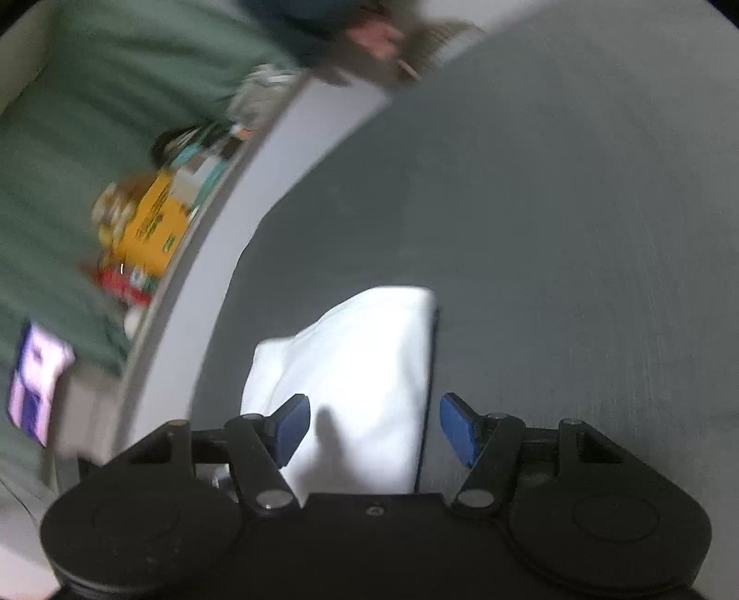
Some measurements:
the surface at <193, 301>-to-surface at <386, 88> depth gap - 0.601 metres
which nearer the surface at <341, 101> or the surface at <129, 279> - The surface at <129, 279>
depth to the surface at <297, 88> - 0.882 metres
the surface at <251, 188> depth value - 0.744 metres
